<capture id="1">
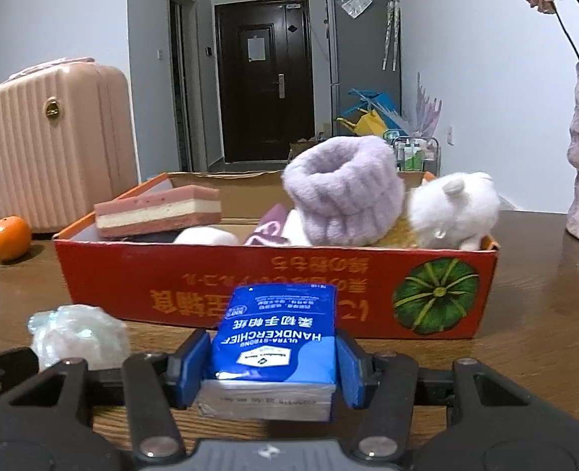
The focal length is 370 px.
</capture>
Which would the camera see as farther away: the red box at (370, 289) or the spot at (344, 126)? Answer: I think the spot at (344, 126).
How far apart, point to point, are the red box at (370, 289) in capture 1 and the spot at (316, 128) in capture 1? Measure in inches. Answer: 182.2 in or so.
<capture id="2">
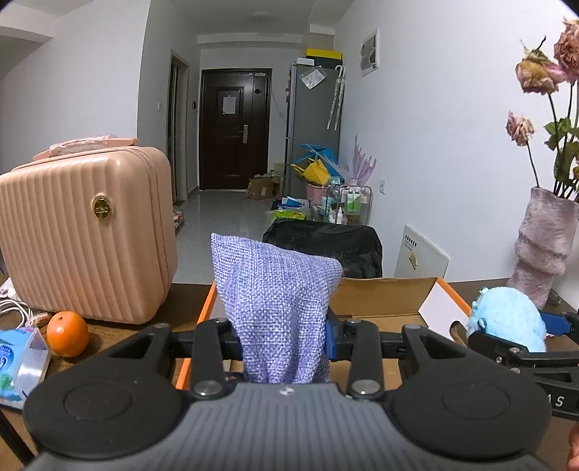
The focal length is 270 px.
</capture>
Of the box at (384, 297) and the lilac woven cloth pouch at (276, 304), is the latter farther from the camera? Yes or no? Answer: No
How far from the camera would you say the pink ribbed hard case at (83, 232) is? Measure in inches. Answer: 10.1 in or so.
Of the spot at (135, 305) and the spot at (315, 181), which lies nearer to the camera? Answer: The spot at (135, 305) is closest.
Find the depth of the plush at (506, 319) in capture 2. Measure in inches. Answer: Roughly 5.6 in.
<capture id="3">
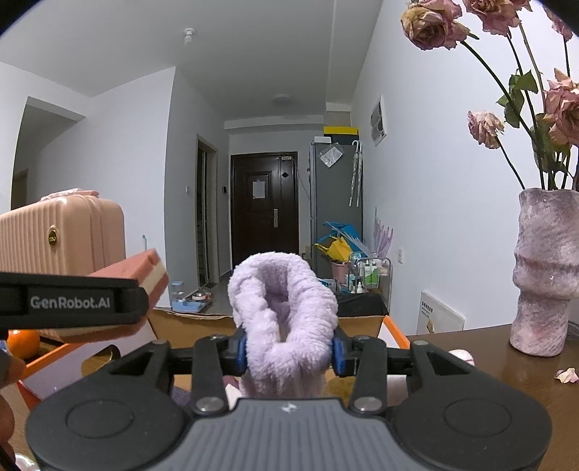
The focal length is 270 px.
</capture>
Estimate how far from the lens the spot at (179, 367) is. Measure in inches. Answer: Roughly 3.4 in from the viewpoint.
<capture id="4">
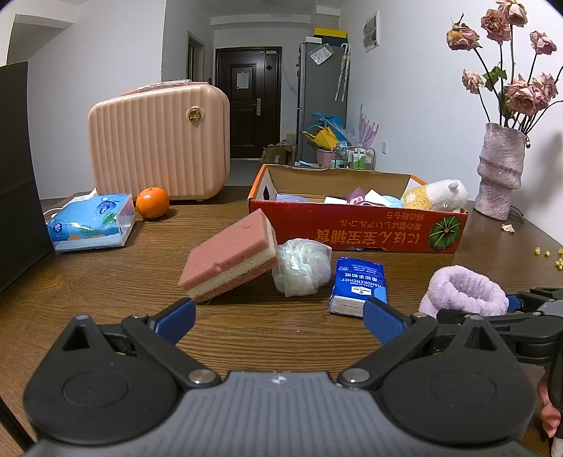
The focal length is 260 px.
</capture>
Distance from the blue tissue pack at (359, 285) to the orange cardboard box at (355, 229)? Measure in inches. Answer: About 4.4 in apart.
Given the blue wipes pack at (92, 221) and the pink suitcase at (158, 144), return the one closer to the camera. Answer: Looks like the blue wipes pack.
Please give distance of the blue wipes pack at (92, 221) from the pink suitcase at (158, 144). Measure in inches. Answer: Best guess: 8.1 in.
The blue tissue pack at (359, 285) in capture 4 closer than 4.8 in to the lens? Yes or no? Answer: No
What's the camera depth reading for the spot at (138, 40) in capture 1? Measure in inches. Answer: Maybe 96.0 in.
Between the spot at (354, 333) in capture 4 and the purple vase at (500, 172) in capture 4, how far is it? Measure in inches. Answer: That's roughly 22.8 in.
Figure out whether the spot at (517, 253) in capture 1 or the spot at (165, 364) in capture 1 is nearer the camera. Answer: The closer one is the spot at (165, 364) in capture 1.
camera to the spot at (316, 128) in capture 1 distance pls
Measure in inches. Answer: Roughly 182.5 in from the viewpoint.
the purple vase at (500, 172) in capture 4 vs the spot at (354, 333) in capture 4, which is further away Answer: I think the purple vase at (500, 172) in capture 4.
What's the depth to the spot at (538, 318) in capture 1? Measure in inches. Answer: Close to 10.0 in.
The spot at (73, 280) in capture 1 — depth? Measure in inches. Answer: I'd estimate 10.4 in.
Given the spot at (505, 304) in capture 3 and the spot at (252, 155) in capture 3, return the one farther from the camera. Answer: The spot at (252, 155) in capture 3 is the farther one.
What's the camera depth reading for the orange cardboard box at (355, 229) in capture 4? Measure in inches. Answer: About 13.5 in.
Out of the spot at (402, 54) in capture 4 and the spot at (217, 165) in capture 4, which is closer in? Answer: The spot at (217, 165) in capture 4 is closest.
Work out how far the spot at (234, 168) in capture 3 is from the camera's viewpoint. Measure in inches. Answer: It's about 178.8 in away.
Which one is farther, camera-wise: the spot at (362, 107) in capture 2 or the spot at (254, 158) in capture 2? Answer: The spot at (254, 158) in capture 2 sits farther back.
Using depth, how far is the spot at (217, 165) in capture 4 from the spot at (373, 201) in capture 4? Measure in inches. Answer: Estimated: 11.6 in.
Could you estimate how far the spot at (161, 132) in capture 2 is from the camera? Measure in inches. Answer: Somewhere near 106.6 in.
